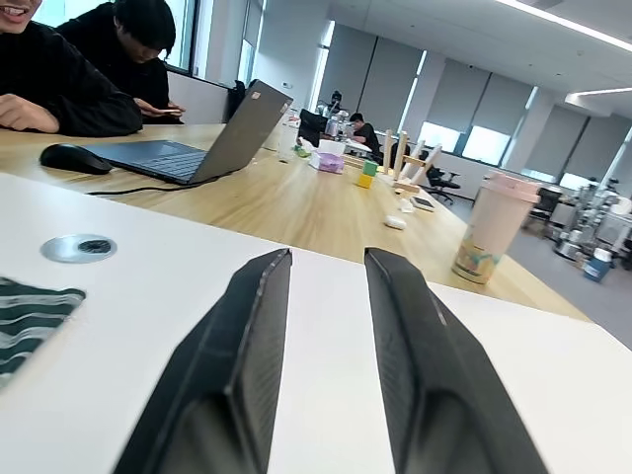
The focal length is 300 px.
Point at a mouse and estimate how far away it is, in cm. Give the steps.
Position in the image: (62, 157)
Opposite edges: (74, 171), (78, 146)
Size in the image = √((78 - 74)² + (171 - 146)²) = 25 px
Actual size ≈ 4.3 cm
Depth = focal length × actual size / size in the image = 300 × 4.3 / 25 = 51.6 cm
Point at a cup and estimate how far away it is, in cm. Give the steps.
Position in the image: (508, 197)
Opposite edges: (478, 282), (515, 178)
Size in the image = √((515 - 478)² + (282 - 178)²) = 110 px
Actual size ≈ 17.5 cm
Depth = focal length × actual size / size in the image = 300 × 17.5 / 110 = 47.7 cm
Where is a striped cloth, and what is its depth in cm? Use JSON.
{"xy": [32, 311], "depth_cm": 20.7}
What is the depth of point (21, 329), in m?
0.19
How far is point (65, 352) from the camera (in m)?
0.19
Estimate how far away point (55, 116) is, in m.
0.68
